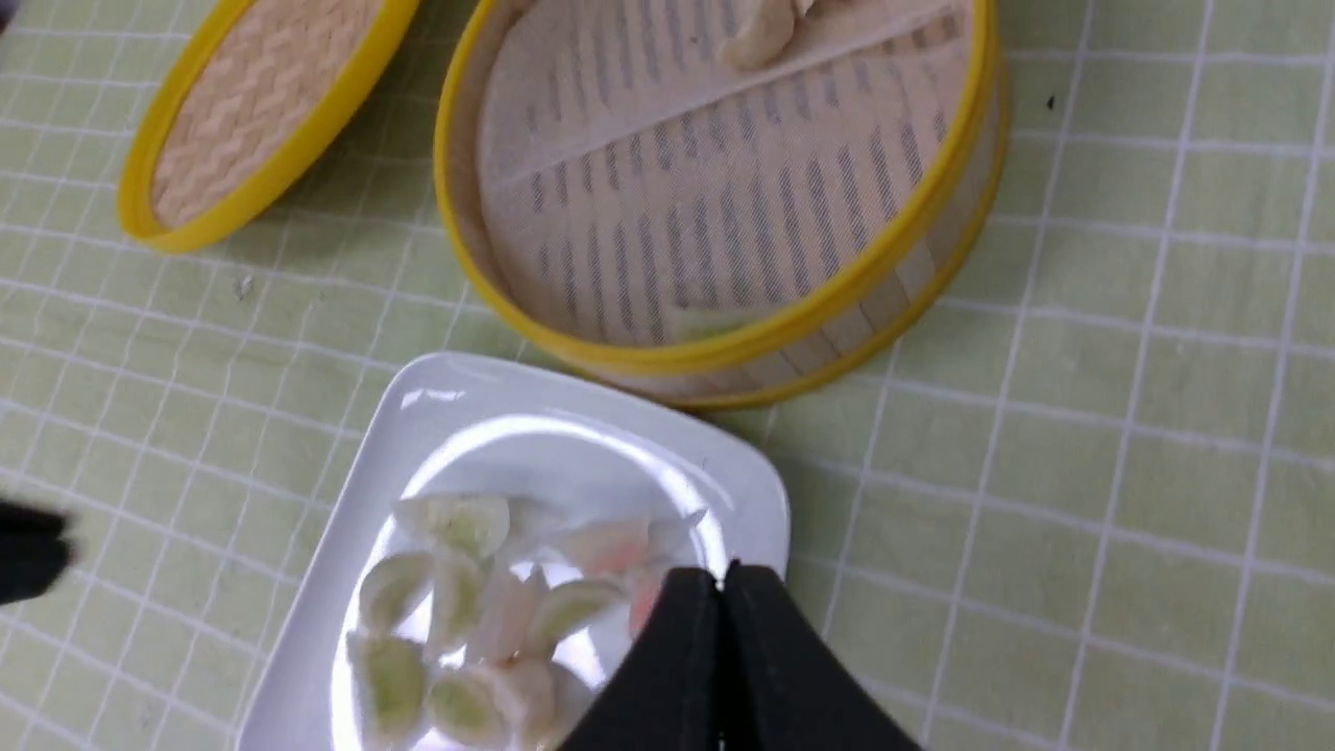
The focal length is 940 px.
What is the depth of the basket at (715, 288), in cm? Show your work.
True size ≈ 24.8 cm
Opposite edges: (440, 204), (990, 204)
Size in pixels = 990 - 440 = 550 px
Distance from the camera = focal length · true size / size in pixels = 940 · 24.8 / 550 = 42.4 cm
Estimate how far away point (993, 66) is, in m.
0.373
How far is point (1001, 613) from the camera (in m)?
0.368
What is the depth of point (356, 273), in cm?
54.6
